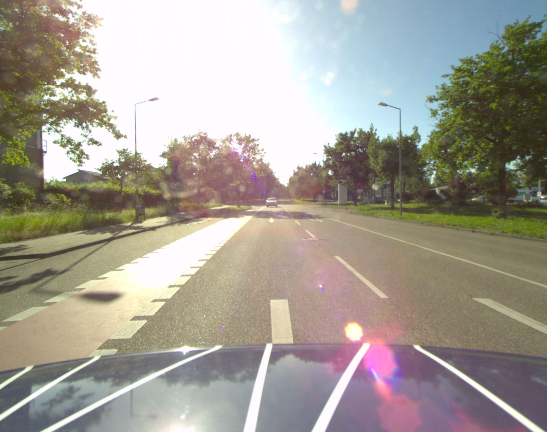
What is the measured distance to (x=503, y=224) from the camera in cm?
1439

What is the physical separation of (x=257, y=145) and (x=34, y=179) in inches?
965

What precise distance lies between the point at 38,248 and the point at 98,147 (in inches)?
232

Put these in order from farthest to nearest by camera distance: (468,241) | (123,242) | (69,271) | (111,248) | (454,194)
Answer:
(454,194) > (123,242) > (468,241) > (111,248) > (69,271)

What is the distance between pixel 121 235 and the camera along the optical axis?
528 inches

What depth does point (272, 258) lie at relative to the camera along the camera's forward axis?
787 cm

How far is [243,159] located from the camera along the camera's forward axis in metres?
40.9

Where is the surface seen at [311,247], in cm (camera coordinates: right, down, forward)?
(123, 100, 944)

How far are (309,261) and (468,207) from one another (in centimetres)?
2854

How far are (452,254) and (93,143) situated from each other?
15.5 meters

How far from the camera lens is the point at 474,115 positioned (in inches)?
526

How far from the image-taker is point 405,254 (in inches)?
336

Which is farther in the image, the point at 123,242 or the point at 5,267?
the point at 123,242

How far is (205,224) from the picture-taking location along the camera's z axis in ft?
62.2

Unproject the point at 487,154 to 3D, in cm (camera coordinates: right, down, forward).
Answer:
(1118, -323, 1498)

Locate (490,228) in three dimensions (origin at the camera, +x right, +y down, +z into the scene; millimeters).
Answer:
(10139, 549, 13577)

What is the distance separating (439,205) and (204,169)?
1269 inches

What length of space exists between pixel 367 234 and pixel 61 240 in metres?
13.0

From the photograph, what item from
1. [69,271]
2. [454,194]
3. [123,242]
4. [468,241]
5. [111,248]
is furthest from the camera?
[454,194]

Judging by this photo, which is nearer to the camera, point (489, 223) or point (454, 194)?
point (489, 223)

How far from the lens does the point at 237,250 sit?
9312 millimetres

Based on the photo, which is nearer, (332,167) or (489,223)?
(489,223)

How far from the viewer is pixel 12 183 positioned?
867 inches
